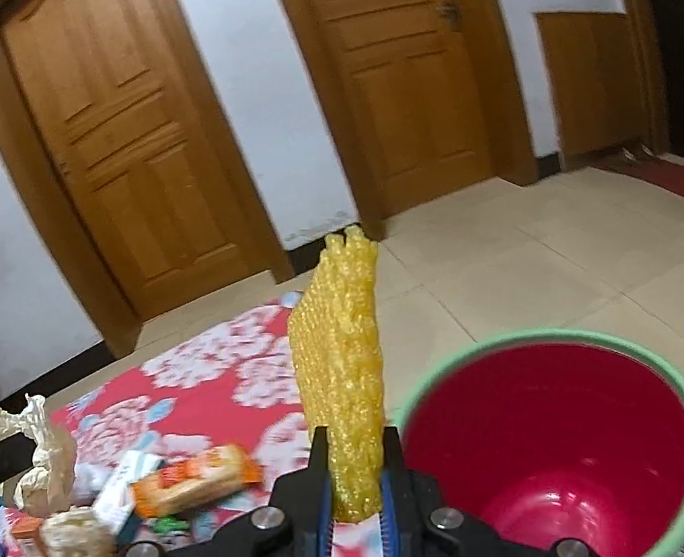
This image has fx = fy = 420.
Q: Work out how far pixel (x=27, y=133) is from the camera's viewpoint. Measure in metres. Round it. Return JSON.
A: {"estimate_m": 1.42}
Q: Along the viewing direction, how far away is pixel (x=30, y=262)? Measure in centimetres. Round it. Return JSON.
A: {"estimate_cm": 152}
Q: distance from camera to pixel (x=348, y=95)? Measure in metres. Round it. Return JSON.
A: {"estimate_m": 1.81}
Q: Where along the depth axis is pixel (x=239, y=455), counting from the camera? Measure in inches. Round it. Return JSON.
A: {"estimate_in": 11}
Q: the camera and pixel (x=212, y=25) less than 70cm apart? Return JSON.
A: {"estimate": false}
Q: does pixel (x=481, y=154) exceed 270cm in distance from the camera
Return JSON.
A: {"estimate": false}
